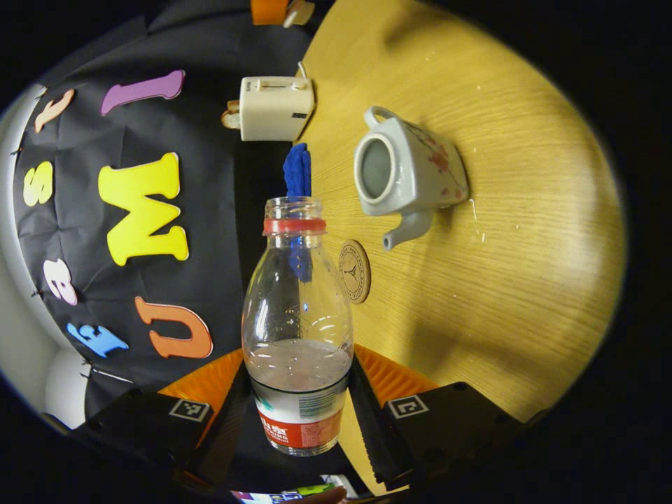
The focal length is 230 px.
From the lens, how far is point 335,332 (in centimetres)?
9.9

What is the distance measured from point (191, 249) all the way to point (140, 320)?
40.4cm

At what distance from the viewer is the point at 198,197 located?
1.636 feet

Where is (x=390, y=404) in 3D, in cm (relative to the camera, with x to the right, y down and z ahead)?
(2.5, 6.9, 6.7)

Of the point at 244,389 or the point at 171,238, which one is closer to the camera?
the point at 244,389

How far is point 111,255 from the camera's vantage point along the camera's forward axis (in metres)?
0.436

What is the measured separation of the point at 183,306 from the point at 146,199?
1.311ft

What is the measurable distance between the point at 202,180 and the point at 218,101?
28.2cm

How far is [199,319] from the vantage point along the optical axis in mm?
585

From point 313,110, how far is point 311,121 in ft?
0.108

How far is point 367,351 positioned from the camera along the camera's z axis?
0.126 m

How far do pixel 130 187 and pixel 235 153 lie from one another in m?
0.346

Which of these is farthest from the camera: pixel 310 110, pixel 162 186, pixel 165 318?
pixel 165 318

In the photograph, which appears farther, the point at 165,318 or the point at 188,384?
the point at 165,318

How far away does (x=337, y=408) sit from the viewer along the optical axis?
103 millimetres

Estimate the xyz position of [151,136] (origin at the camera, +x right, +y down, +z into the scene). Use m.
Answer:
(-0.503, -0.385, 0.379)

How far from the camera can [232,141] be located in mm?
486

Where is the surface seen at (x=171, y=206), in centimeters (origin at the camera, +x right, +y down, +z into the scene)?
(-44.6, -14.9, 47.6)

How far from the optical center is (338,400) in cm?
10.1

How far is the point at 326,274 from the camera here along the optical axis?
0.340 ft

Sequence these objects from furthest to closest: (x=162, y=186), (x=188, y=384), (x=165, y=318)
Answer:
1. (x=165, y=318)
2. (x=162, y=186)
3. (x=188, y=384)

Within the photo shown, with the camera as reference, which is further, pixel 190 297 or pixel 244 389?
pixel 190 297

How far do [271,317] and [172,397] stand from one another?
0.066m
